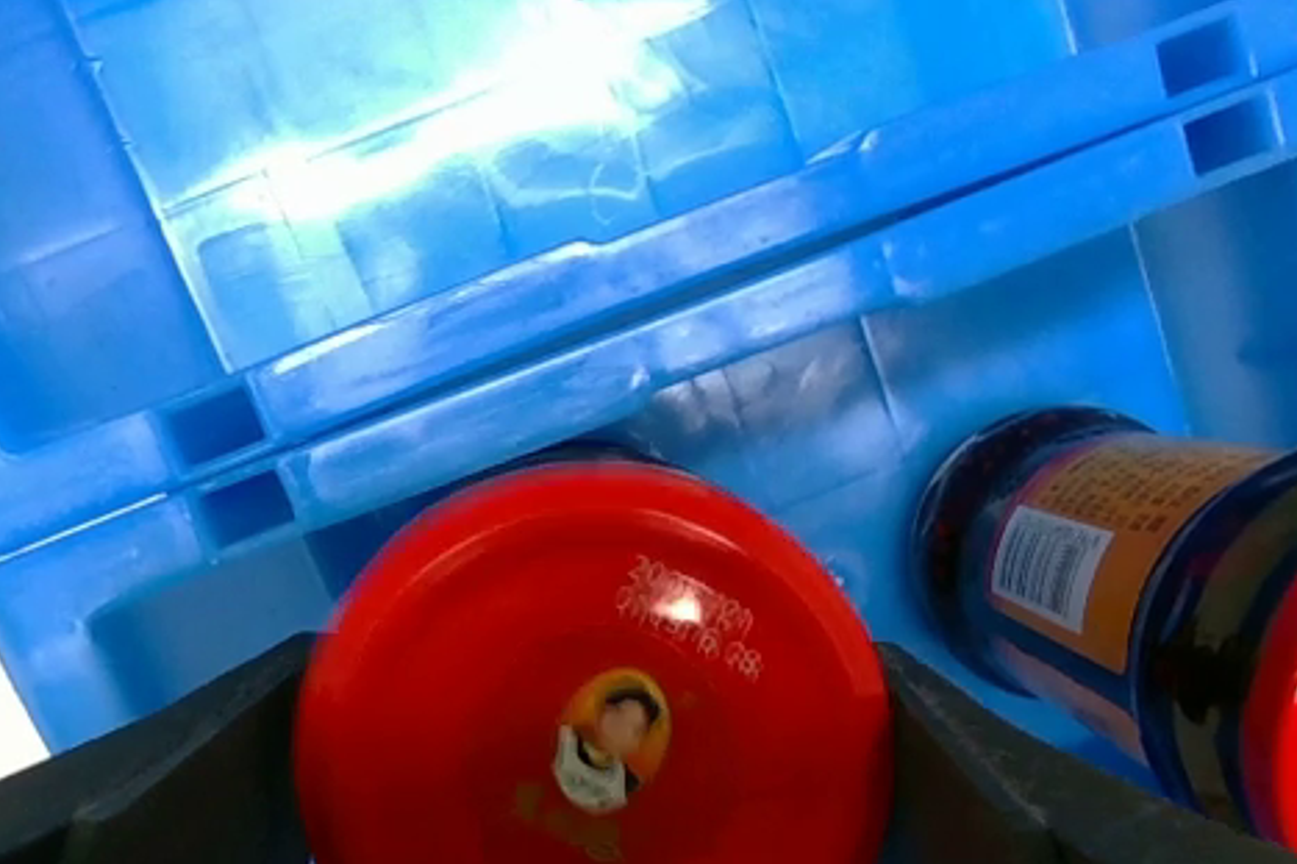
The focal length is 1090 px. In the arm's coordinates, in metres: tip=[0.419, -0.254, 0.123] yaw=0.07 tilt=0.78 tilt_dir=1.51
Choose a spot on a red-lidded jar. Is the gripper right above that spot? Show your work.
Red-lidded jar: at (590, 701)
Going straight down, the gripper lands at: (589, 663)
Gap right in the picture ~ -0.003 m
Gap up in the picture ~ 0.003 m
Picture right, in the arm's axes = (cos(yaw), sin(yaw)) = (cos(0.07), sin(0.07)) = (0.998, 0.070)
Picture up, in the arm's axes = (-sin(yaw), cos(yaw)) = (-0.070, 0.998)
Move = gap right * picture right + gap up * picture up = -0.003 * (0.998, 0.070) + 0.003 * (-0.070, 0.998) = (-0.003, 0.003) m
Goal = tip + move = (0.419, -0.254) + (-0.003, 0.003) = (0.416, -0.251) m
Length of the move = sqrt((-0.003)**2 + 0.003**2) = 0.004 m
Lined up (within 0.02 m)? 0.004 < 0.02, so yes
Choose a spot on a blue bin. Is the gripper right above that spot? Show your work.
Blue bin: at (459, 143)
Going straight down, the gripper lands at: (589, 663)
Gap right in the picture ~ -0.020 m
Gap up in the picture ~ 0.093 m
Picture right, in the arm's axes = (cos(yaw), sin(yaw)) = (cos(0.07), sin(0.07)) = (0.998, 0.070)
Picture up, in the arm's axes = (-sin(yaw), cos(yaw)) = (-0.070, 0.998)
Move = gap right * picture right + gap up * picture up = -0.020 * (0.998, 0.070) + 0.093 * (-0.070, 0.998) = (-0.026, 0.091) m
Goal = tip + move = (0.419, -0.254) + (-0.026, 0.091) = (0.393, -0.163) m
Length of the move = sqrt((-0.026)**2 + 0.091**2) = 0.095 m
Lined up (within 0.02 m)? 0.095 >= 0.02, so no
